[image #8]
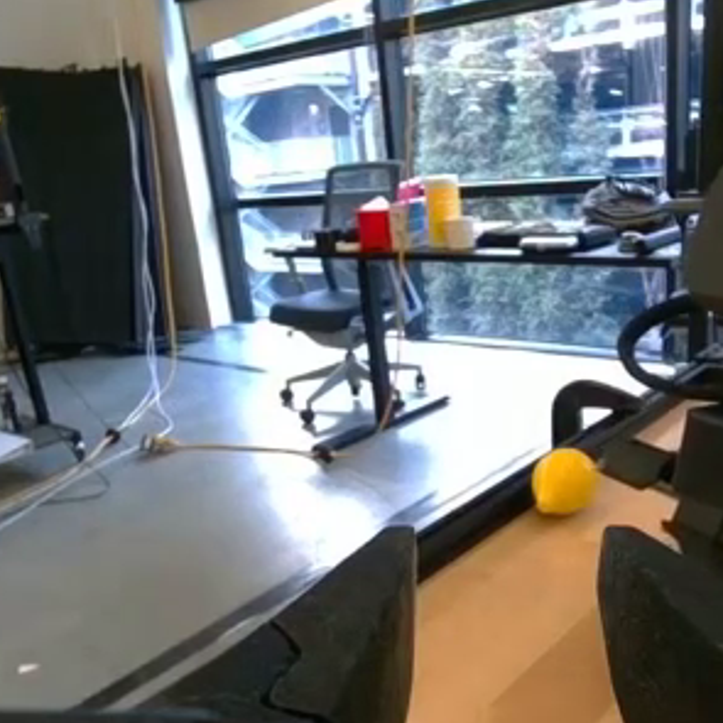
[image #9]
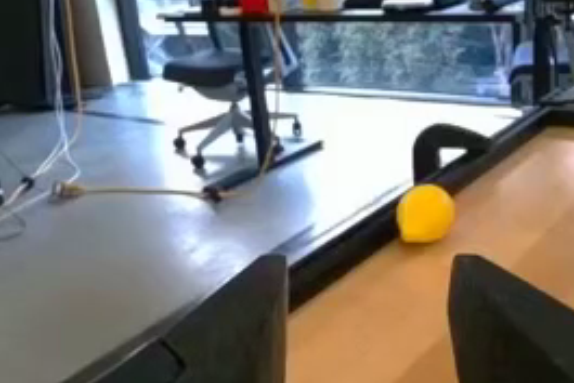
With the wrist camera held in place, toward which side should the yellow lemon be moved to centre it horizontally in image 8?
left
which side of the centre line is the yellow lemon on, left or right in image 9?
right
